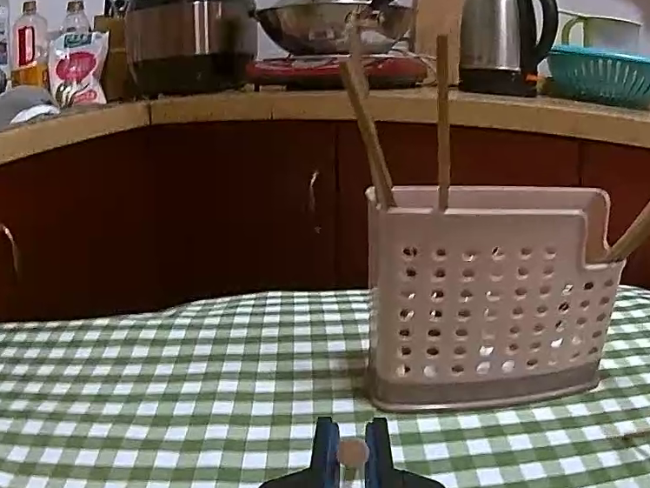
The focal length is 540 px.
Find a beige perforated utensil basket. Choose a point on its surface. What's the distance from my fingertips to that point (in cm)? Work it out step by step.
Where the fingertips would meet: pixel (352, 444), depth ≈ 13.1 cm
Beige perforated utensil basket: pixel (494, 293), depth ≈ 33.9 cm
Ahead = object depth − fingertip depth = 33.9 − 13.1 = 20.8 cm
Right of the fingertips ≈ 9.2 cm
Down from the fingertips ≈ -4.2 cm
Distance = √(ahead² + right² + down²) = √(20.8² + 9.2² + (-4.2)²) = 23.1 cm
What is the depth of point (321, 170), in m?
0.81
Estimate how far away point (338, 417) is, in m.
0.37
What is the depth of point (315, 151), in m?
0.80
